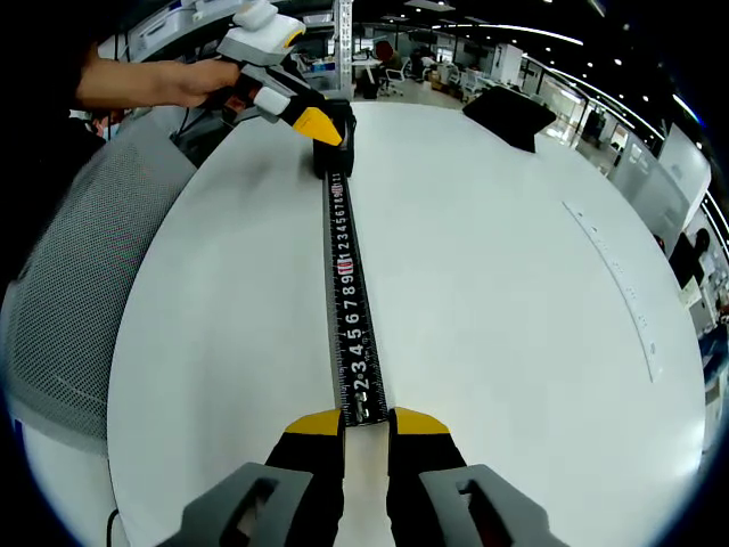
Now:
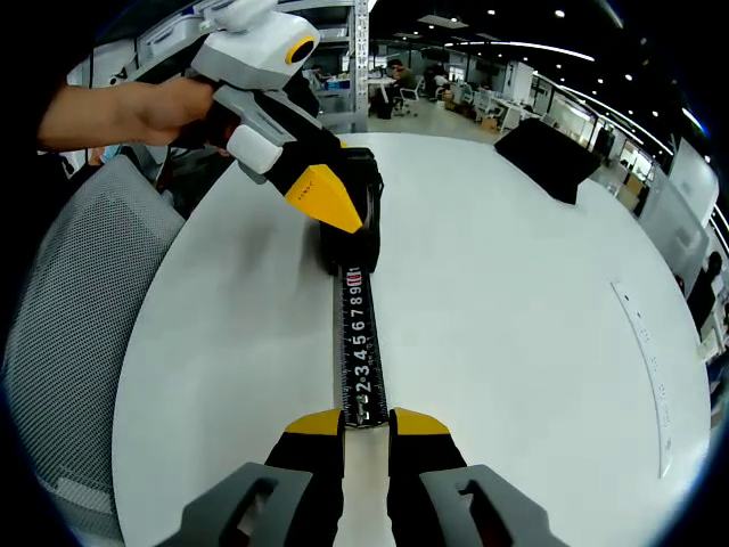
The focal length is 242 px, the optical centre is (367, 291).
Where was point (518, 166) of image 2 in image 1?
[484, 125]
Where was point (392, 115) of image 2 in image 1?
[378, 95]
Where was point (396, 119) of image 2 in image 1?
[382, 98]
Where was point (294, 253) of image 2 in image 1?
[292, 170]
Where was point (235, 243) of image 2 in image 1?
[245, 171]
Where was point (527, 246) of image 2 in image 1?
[478, 168]
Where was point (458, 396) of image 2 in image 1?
[414, 237]
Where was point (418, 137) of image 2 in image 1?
[395, 104]
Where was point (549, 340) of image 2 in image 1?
[494, 218]
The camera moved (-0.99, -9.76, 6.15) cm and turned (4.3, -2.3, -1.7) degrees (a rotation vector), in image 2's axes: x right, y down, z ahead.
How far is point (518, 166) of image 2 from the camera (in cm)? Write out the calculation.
Same point in image 1: (484, 125)
Lens distortion: too large to triangulate
Estimated depth ≈ 39.3 cm
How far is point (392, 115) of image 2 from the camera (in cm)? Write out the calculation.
Same point in image 1: (378, 95)
Lens distortion: too large to triangulate
Estimated depth ≈ 326.8 cm
